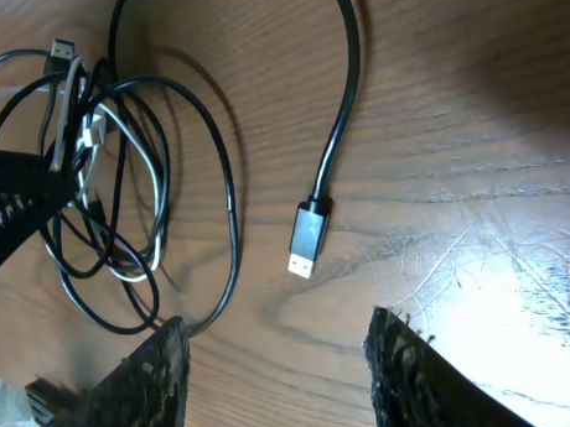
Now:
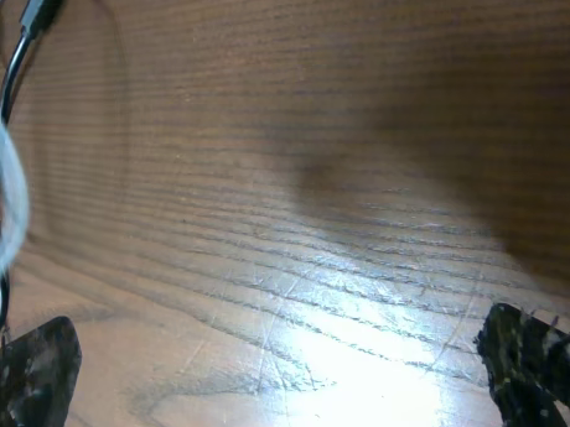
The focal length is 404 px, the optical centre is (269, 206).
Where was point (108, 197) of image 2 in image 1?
[204, 153]
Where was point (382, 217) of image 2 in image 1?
[410, 78]
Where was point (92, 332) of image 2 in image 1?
[219, 267]
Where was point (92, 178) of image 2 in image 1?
[190, 143]
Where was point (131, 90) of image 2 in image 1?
[201, 62]
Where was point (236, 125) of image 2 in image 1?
[279, 54]
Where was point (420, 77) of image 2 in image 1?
out of view
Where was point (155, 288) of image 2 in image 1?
[254, 213]
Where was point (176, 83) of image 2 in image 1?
[229, 41]
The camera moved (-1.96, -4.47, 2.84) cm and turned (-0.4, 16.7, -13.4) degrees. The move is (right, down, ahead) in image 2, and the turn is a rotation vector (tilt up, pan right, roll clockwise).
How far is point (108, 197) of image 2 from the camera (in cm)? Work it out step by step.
Match in image 1: (204, 153)
Lens distortion: small
Corrected for the turn = (204, 153) rotated by (0.4, -16.7, 13.4) degrees = (91, 116)
Disparity in y = 116 - 197 = -81 px
Pixels from centre = 116 - 206 = -90 px
Depth = (focal length * move down - pixels from centre * move ahead) / disparity = (404 * (-4.47) - (-90) * 2.84) / (-81) = (-1805.88 - (-255.6)) / (-81) = -1550.28 / (-81) = 19.1 cm
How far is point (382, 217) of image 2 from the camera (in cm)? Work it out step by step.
Match in image 1: (410, 78)
Lens distortion: small
Corrected for the turn = (410, 78) rotated by (0.4, -16.7, 13.4) degrees = (312, 104)
Disparity in y = 104 - 217 = -113 px
Pixels from centre = 104 - 206 = -102 px
Depth = (focal length * move down - pixels from centre * move ahead) / disparity = (404 * (-4.47) - (-102) * 2.84) / (-113) = (-1805.88 - (-289.68)) / (-113) = -1516.2 / (-113) = 13.4 cm
